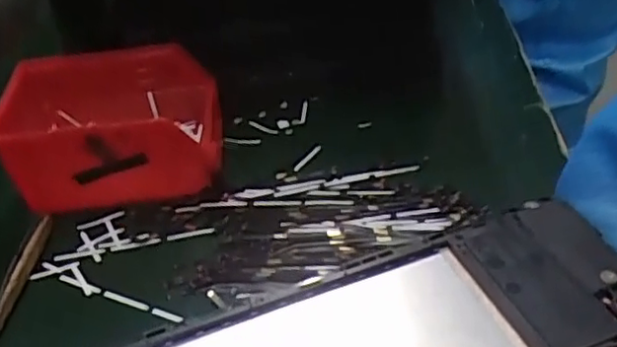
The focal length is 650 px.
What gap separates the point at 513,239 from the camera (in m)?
0.200

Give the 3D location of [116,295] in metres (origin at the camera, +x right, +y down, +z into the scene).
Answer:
(-0.116, 0.074, 0.393)

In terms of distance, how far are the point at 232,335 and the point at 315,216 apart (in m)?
0.243

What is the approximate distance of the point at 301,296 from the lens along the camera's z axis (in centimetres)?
19.3

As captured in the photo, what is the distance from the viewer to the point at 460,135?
0.732m

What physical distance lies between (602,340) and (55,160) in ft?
1.188

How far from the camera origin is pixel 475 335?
17.8 centimetres

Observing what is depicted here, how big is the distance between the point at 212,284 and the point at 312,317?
0.211 metres

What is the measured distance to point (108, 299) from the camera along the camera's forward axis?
39.3 cm

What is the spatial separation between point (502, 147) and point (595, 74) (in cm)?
29.2

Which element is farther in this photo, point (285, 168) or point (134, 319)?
point (285, 168)

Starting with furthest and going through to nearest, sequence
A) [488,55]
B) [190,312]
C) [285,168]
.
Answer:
1. [488,55]
2. [285,168]
3. [190,312]

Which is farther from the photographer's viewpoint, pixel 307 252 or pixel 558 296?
pixel 307 252

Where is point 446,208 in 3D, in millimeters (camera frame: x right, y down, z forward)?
(90, 23, 419)

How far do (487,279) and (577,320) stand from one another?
0.027 meters

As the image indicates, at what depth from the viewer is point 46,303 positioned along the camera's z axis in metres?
0.400

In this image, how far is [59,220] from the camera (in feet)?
1.468

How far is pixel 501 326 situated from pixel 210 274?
24.7cm

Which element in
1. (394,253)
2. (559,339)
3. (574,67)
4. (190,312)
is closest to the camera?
(559,339)

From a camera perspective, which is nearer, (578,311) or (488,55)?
(578,311)

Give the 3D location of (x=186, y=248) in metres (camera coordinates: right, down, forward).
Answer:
(-0.079, 0.049, 0.420)

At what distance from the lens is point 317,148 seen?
48.3cm

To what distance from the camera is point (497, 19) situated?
67.2 centimetres
